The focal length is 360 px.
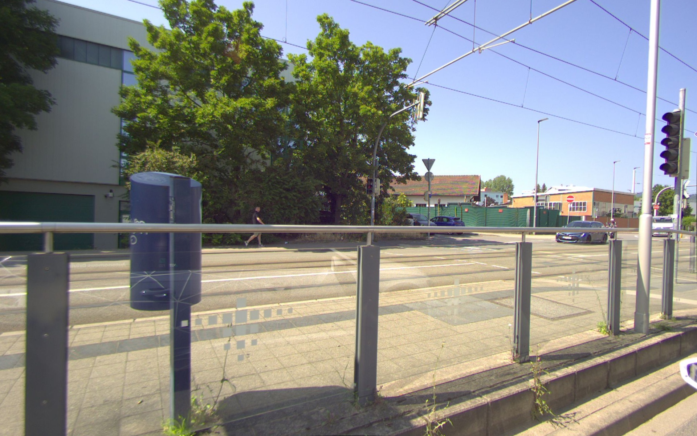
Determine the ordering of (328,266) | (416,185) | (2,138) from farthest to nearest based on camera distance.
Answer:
(416,185), (2,138), (328,266)

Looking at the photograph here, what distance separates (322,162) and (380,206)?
773cm

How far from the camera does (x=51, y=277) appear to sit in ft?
20.5

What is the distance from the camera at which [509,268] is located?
2.87 meters

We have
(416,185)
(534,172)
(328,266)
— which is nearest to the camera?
(328,266)

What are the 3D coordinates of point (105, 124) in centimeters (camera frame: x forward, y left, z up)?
(1826, 1257, 474)

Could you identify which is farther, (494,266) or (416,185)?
(416,185)

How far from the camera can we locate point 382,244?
1659cm

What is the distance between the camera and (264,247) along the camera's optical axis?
45.6 ft

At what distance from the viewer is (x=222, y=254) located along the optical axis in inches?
439

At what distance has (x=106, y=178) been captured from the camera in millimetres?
18341

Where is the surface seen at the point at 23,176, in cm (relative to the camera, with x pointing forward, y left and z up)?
(1685, 1545, 200)

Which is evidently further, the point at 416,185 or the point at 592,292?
the point at 416,185

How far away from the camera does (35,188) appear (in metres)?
17.2

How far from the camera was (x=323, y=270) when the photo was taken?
7.60m

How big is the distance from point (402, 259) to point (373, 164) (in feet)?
30.6

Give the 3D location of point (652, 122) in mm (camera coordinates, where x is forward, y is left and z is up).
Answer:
(3652, -3081, 963)

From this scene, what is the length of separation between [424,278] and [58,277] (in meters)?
6.67

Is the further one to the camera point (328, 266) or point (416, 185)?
point (416, 185)

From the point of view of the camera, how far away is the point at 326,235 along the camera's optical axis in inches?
716

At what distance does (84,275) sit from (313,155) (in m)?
11.6

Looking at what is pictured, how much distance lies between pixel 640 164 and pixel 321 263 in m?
6.31

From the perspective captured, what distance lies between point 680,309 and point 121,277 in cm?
858
